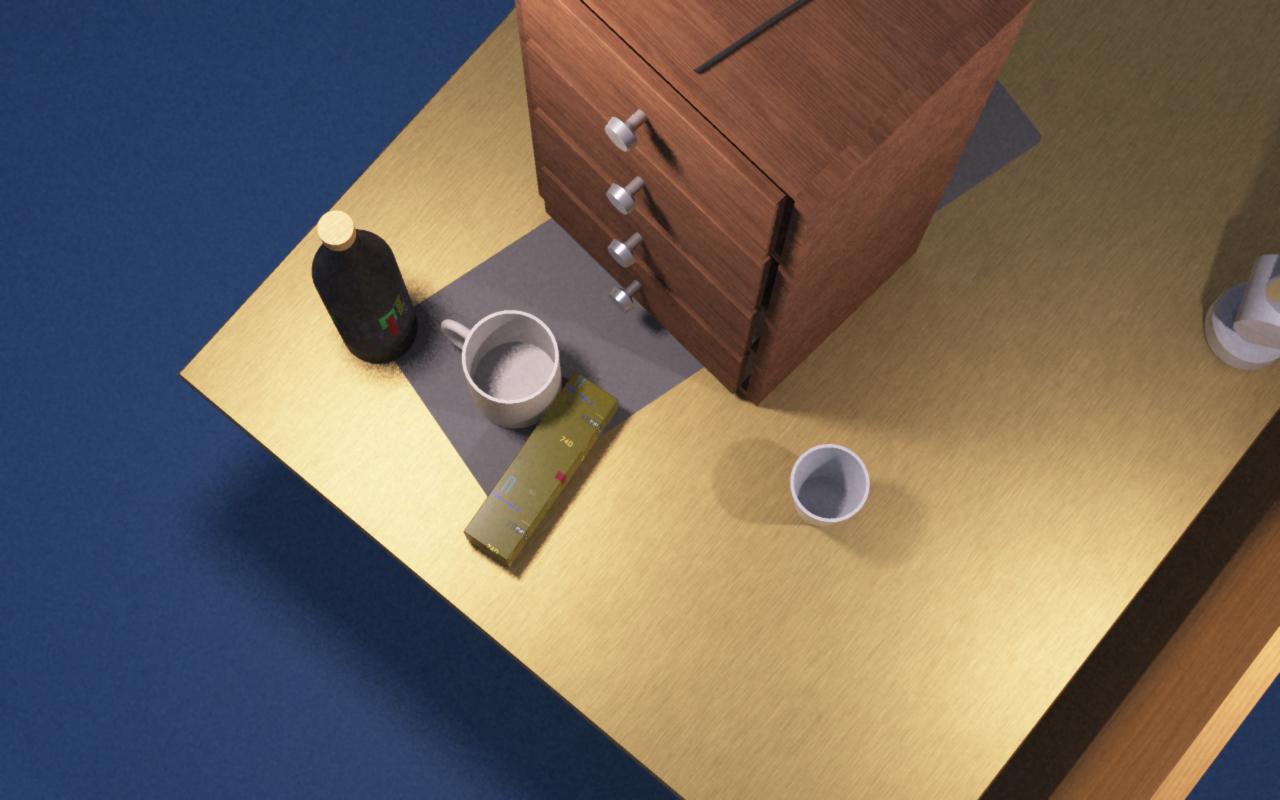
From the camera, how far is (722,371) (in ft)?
6.059

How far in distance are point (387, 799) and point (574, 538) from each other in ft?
2.278

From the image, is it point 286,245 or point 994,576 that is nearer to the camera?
point 994,576

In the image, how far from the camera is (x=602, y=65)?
4.676 feet

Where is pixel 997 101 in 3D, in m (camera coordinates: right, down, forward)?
(0.364, -0.304, 1.978)

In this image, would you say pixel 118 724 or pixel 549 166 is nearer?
pixel 549 166

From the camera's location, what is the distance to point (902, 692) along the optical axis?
183.5cm

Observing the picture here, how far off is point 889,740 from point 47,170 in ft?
4.689

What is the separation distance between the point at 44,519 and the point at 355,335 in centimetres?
86.4

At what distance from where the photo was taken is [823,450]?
1812 millimetres

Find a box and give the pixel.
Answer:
(541,469)

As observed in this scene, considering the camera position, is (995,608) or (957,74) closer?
(957,74)

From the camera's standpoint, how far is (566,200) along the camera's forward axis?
1824 mm

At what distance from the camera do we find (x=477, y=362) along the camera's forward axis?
1.896m

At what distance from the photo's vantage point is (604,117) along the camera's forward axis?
1.522 metres

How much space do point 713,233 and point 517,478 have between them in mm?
414

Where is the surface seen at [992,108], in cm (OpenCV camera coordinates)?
(35.8, -29.6, 197.6)

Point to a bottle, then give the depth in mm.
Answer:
(363, 290), 1709 mm

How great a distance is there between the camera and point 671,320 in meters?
1.854
